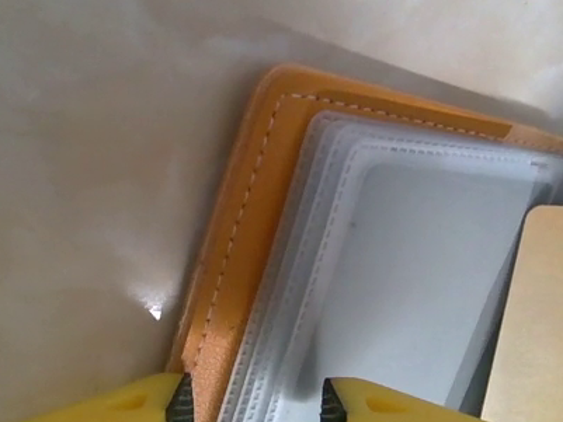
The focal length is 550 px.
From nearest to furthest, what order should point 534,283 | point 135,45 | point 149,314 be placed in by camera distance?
1. point 135,45
2. point 149,314
3. point 534,283

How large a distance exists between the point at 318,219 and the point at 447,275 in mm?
35

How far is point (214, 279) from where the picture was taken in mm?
88

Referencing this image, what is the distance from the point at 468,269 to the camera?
10.8 centimetres

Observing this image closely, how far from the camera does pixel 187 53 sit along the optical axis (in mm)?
75

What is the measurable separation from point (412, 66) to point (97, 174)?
0.184 ft

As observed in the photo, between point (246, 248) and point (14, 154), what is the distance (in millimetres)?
37

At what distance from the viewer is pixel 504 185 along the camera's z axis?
4.12 inches

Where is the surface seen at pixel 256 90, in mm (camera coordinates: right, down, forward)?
(-4, -18, 82)

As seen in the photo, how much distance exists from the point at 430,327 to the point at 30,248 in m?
0.07

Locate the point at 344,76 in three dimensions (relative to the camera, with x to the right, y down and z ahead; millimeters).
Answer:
(10, -22, 90)

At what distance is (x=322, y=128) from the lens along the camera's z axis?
3.26 inches

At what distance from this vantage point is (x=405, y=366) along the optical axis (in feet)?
0.36

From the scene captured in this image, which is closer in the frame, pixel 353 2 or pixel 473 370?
pixel 353 2

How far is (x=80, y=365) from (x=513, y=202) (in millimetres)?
84

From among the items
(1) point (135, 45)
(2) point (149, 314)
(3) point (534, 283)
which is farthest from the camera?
(3) point (534, 283)

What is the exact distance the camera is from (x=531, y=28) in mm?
107

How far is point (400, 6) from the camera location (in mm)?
89

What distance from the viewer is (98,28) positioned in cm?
6.7

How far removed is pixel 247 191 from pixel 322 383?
0.04 meters

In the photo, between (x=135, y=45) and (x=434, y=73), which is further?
(x=434, y=73)

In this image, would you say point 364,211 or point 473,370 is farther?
point 473,370

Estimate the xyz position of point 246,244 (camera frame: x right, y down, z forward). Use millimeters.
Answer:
(-6, 5, 87)
